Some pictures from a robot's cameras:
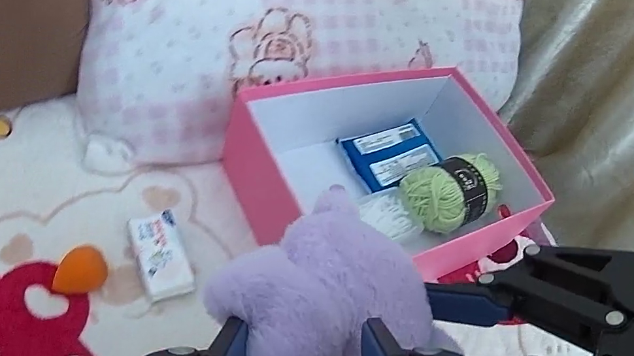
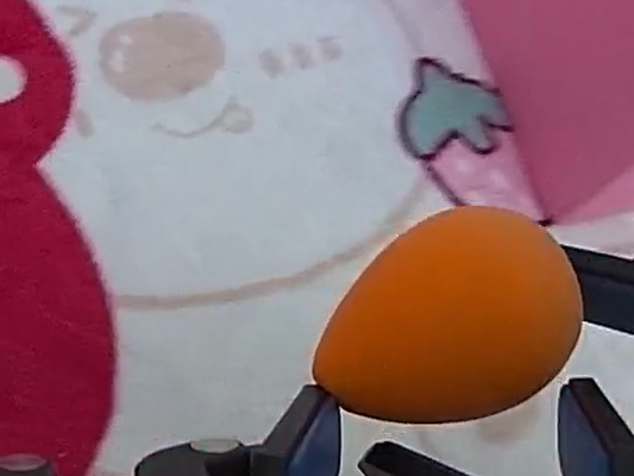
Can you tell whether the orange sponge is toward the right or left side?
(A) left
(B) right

(B)

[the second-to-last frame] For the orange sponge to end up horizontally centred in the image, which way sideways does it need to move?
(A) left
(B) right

(B)

